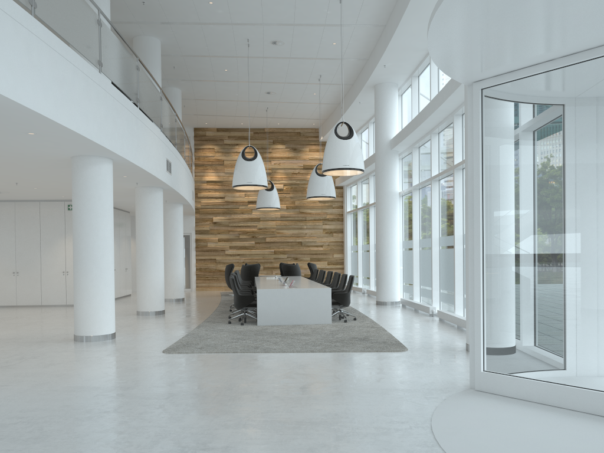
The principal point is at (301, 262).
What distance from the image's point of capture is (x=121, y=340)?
888cm

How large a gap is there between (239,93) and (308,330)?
10.2 meters

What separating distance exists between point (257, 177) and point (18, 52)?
7168 millimetres

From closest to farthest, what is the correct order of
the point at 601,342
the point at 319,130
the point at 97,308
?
the point at 601,342
the point at 97,308
the point at 319,130

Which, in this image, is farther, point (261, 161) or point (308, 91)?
point (308, 91)

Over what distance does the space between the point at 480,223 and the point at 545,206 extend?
645 millimetres

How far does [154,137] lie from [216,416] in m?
7.82

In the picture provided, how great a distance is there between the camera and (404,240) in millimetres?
15191

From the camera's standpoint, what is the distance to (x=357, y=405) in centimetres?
485

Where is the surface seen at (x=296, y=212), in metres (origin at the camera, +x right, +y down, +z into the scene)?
(-0.21, -2.08, 21.76)

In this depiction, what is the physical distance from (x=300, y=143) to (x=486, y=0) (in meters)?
18.4

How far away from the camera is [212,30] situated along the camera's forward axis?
12.3 m

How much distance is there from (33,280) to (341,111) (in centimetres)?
1113

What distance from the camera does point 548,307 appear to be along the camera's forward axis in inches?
189

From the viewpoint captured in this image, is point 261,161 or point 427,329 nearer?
point 427,329

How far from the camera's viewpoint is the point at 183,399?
16.9 ft

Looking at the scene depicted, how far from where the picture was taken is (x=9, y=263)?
15.1 meters

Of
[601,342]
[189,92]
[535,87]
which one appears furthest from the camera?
[189,92]

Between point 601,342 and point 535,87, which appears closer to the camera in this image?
point 601,342

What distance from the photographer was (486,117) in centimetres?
522

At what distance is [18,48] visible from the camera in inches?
226

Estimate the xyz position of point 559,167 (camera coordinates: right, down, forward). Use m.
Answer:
(2.31, -0.86, 4.70)

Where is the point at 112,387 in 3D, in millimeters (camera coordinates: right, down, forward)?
(-2038, 1342, 5640)
